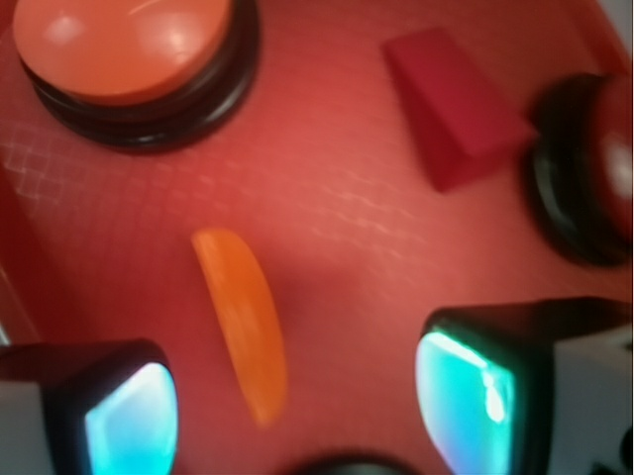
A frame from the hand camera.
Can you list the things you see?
I see an orange crescent-shaped piece, a red block, domed objects with black bases, and my glowing gripper fingers over a red surface.
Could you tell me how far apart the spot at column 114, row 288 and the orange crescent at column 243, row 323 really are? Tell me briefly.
0.054 m or so.
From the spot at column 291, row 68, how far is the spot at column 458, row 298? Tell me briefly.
Around 0.115 m, point to point.
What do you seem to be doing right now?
Reaching for an object
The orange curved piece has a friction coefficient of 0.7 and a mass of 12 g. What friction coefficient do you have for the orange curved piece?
Its friction coefficient is 0.7.
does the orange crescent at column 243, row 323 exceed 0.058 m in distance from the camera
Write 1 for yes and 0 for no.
1
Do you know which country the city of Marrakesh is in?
Morocco
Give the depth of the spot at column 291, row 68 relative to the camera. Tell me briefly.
The spot at column 291, row 68 sits about 0.127 m away.
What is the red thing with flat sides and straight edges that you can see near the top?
A red block
